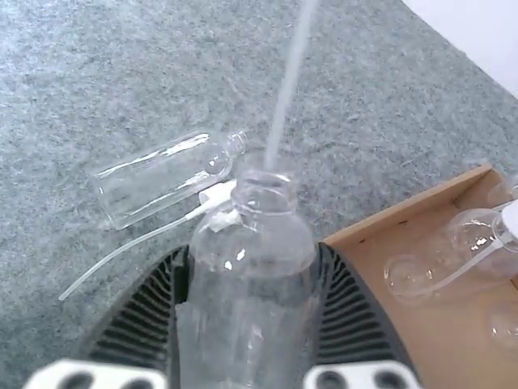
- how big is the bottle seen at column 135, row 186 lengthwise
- Measured along its longest side, the bottle seen at column 135, row 186 is about 120 mm.
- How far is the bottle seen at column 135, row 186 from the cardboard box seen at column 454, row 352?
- Between the bottle seen at column 135, row 186 and the cardboard box seen at column 454, row 352, the distance is 256 mm.
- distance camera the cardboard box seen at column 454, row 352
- Measured from the camera, the cardboard box seen at column 454, row 352 is 253 mm away.
